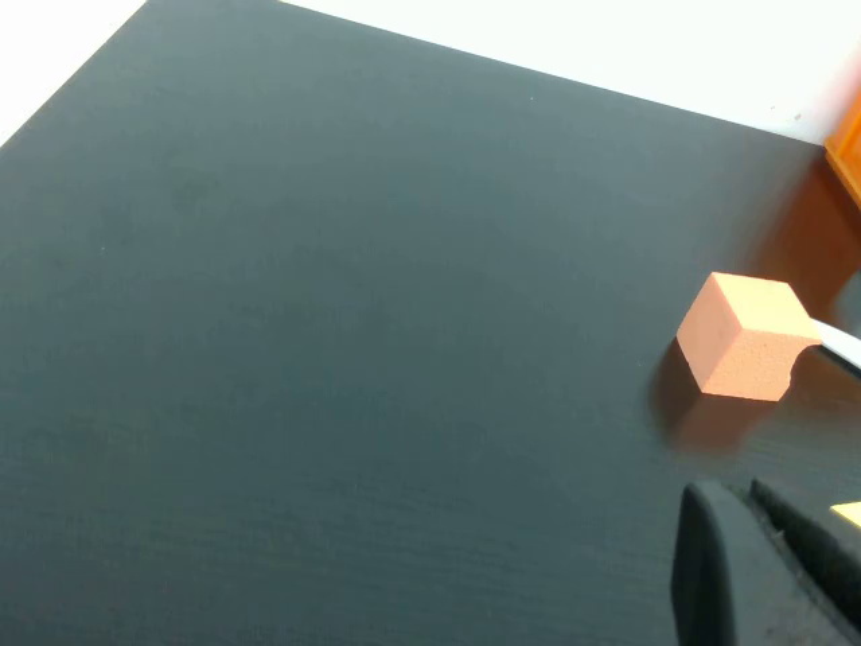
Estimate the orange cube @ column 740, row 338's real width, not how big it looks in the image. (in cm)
5.5 cm

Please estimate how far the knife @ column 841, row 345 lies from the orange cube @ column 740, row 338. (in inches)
4.0 in

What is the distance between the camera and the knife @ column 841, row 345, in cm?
39.7 cm

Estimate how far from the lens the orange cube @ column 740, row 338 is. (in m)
0.329 m

